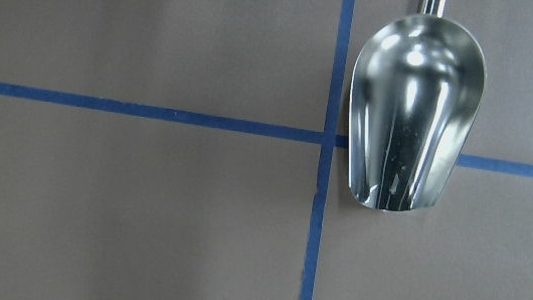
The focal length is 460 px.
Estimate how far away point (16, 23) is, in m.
0.386
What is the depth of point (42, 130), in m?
0.379
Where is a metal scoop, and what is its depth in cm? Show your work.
Location: (419, 71)
Endpoints: (361, 50), (483, 70)
Span in pixels = sqrt((483 - 361)^2 + (70 - 50)^2) = 124 px
Actual span: about 9.0 cm
Depth = focal length * actual span / span in pixels = 460 * 9.0 / 124 = 33.4 cm
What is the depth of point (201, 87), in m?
0.382
